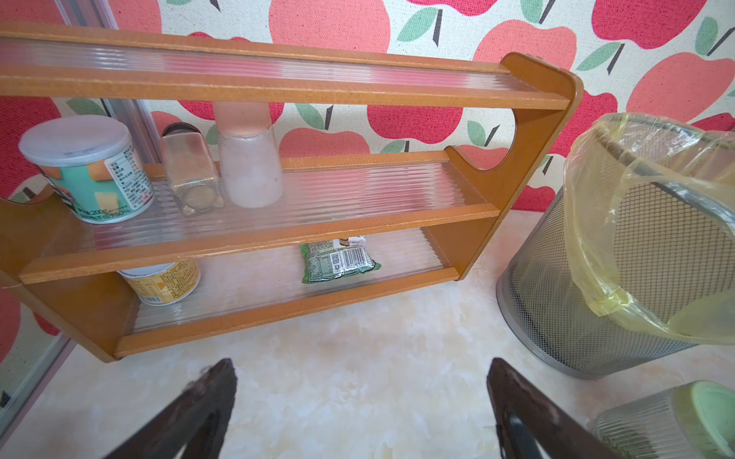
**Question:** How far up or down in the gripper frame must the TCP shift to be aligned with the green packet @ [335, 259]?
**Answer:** Down 134 mm

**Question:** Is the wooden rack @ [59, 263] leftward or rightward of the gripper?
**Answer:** Left

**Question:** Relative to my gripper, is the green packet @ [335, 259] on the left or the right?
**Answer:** Left

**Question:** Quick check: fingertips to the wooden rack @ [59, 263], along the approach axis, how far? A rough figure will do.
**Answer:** 107 mm

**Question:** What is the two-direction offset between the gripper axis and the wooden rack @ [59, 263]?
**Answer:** Left 241 mm; down 30 mm

